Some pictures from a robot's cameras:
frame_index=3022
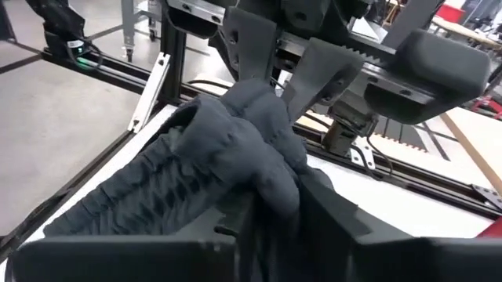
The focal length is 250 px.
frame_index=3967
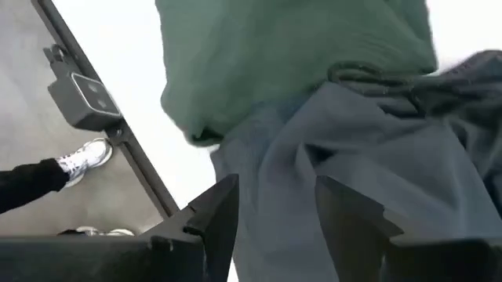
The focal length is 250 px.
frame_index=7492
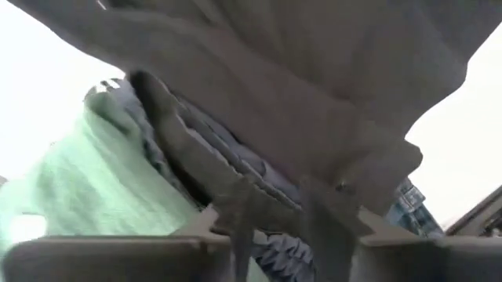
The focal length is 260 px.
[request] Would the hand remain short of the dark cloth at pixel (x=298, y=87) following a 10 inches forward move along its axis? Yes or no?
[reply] no
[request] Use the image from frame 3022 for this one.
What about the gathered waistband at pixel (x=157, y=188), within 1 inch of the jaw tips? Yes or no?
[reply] no
